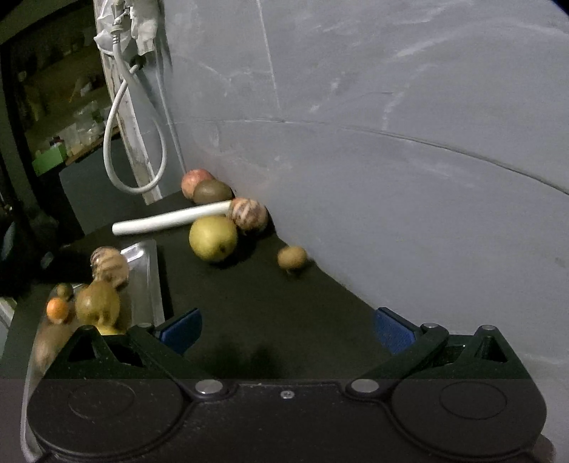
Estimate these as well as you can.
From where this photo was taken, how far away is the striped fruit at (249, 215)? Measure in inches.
The camera is 11.8 inches from the striped fruit at (249, 215).
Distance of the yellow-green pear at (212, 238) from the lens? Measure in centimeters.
The depth is 26.7 centimeters.
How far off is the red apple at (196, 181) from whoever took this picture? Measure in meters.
Approximately 0.426 meters.
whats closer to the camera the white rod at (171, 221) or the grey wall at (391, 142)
The grey wall, by the look of it.
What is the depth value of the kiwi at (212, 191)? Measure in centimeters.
38.7 centimeters, roughly.
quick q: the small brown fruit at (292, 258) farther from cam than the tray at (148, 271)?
Nope.
